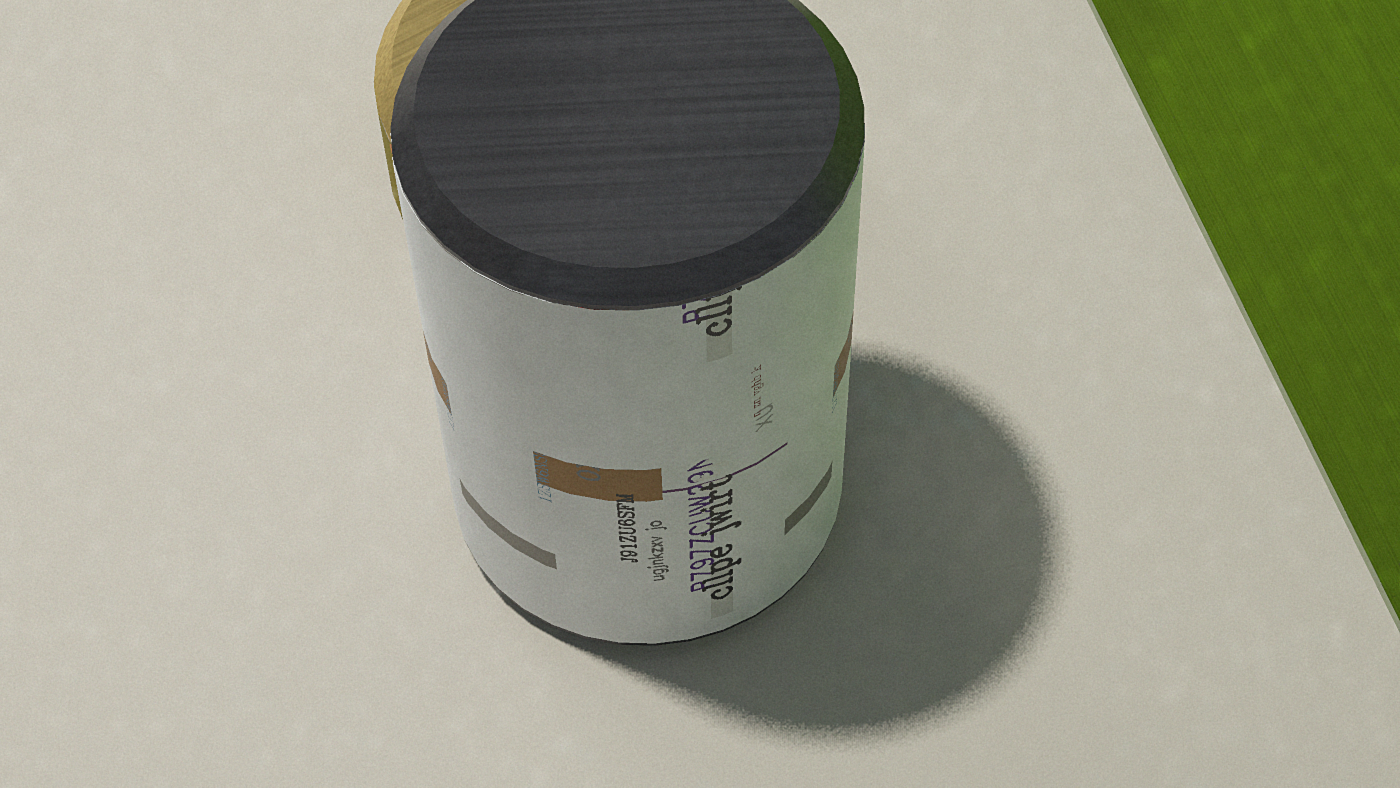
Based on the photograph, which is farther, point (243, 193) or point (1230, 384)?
point (243, 193)

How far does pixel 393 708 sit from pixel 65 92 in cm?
17.2

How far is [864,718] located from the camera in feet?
1.419

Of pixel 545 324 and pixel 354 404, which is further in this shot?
pixel 354 404

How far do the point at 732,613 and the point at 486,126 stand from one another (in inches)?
4.37

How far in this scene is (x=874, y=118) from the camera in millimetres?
515

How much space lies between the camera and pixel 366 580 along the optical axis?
1.477 feet

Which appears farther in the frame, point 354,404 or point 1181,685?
point 354,404

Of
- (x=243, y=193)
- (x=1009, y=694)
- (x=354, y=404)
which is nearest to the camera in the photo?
(x=1009, y=694)

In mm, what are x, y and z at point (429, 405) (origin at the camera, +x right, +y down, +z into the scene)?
(-53, 2, 473)

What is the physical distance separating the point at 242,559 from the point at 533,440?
91mm

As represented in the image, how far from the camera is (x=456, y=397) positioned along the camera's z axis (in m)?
0.399

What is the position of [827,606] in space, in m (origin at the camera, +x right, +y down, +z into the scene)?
(0.024, 0.039, 0.446)

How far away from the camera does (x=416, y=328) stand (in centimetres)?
48.4

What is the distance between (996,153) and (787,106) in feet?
0.483

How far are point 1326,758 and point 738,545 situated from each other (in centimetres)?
11.2

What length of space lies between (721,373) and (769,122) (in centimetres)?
3.9

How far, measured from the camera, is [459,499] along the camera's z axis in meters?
0.436

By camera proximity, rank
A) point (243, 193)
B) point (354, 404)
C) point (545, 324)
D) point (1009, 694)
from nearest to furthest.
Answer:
1. point (545, 324)
2. point (1009, 694)
3. point (354, 404)
4. point (243, 193)

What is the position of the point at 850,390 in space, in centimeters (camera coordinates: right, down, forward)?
(3.0, -0.1, 47.4)

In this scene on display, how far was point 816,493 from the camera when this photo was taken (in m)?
0.426

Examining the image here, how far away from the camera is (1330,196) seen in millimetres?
1255

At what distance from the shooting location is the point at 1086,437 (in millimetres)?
467
